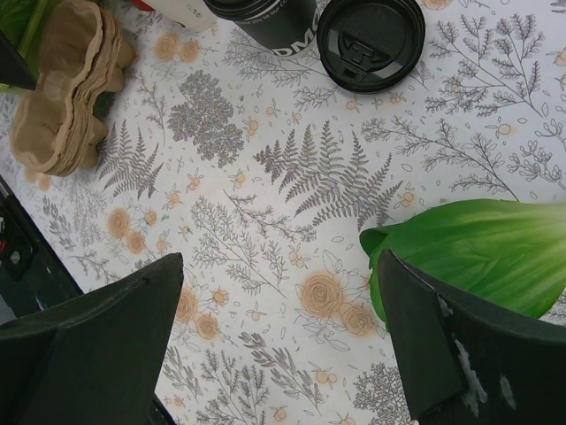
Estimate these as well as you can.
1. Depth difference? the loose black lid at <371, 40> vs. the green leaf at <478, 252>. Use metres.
0.079
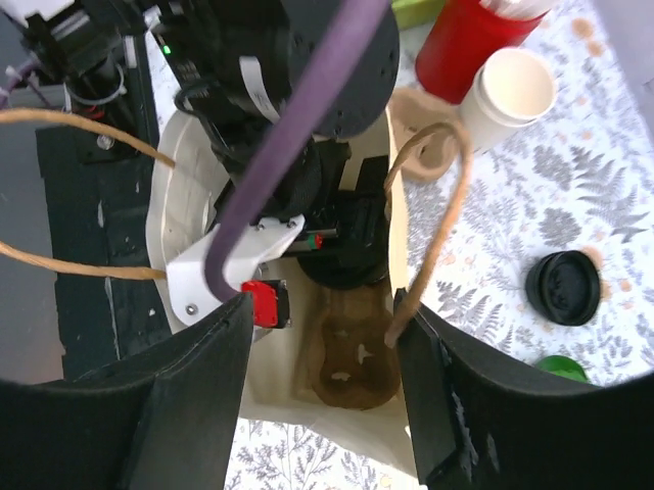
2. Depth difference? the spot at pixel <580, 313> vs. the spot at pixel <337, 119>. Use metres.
0.343
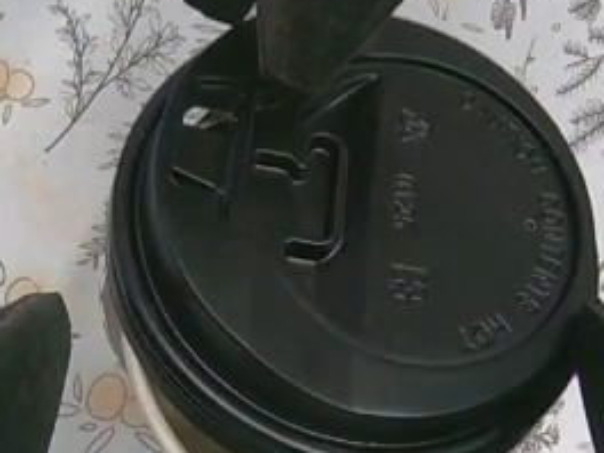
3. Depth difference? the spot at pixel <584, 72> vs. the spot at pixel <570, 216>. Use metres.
0.166
